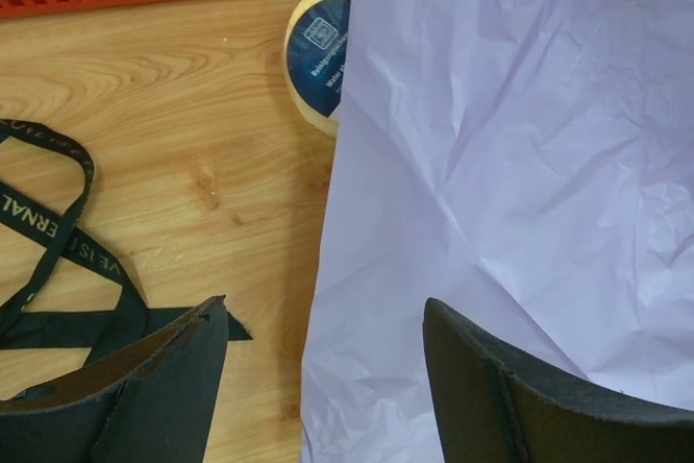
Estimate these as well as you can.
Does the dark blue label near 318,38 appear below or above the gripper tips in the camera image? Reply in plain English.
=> In the camera image, the dark blue label near 318,38 is above the gripper tips.
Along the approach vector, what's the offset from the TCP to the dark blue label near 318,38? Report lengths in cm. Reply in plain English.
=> The remaining forward travel before the fingers are even with the dark blue label near 318,38 is 22.6 cm.
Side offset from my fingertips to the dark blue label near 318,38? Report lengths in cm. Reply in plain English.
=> To line the gripper up with the dark blue label near 318,38, it needs to move 0.6 cm left.
